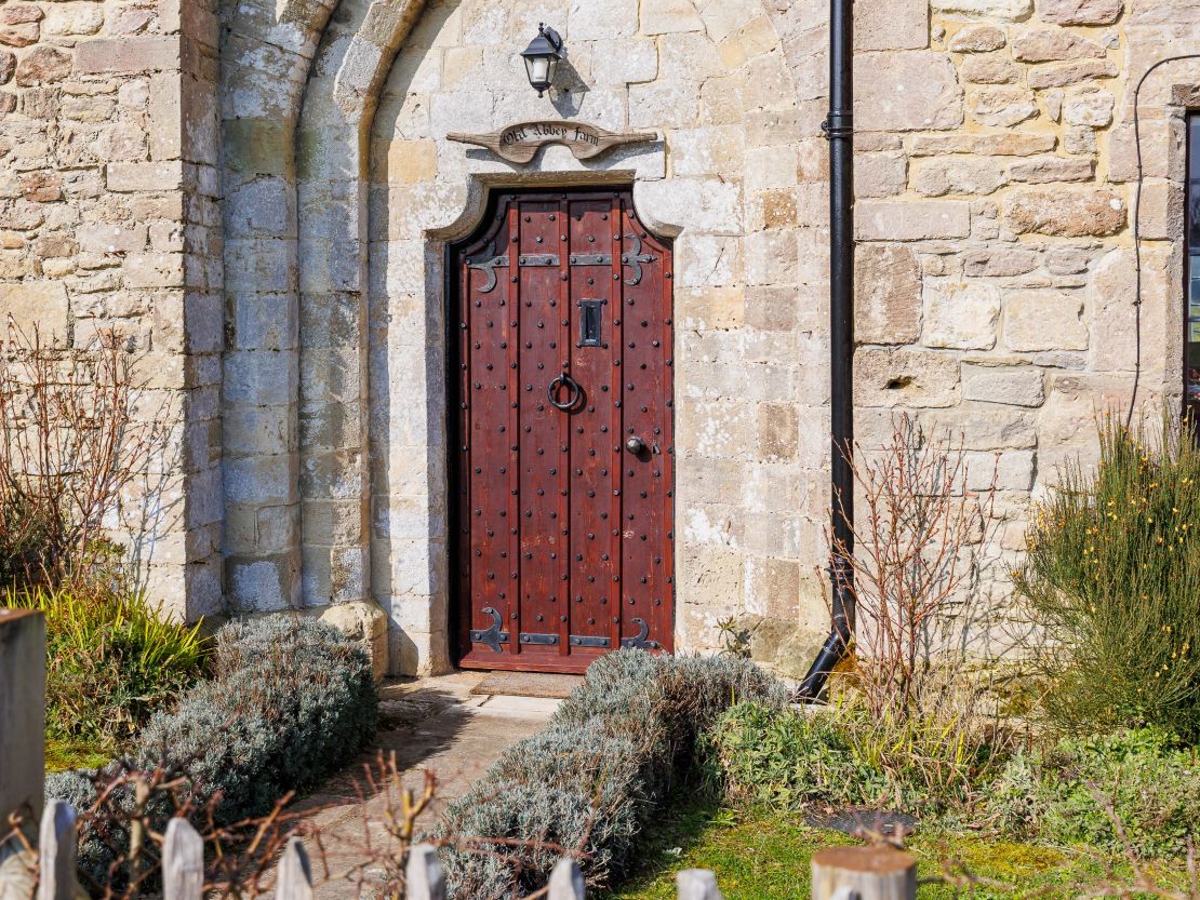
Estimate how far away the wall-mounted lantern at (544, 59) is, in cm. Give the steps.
Opposite edges: (560, 35), (530, 83)
Real span: about 25.3 cm
Span in pixels = sqrt((560 - 530)^2 + (83 - 35)^2) = 57 px
Focal length: about 1370 px
Depth = focal length * real span / span in pixels = 1370 * 25.3 / 57 = 608.1 cm
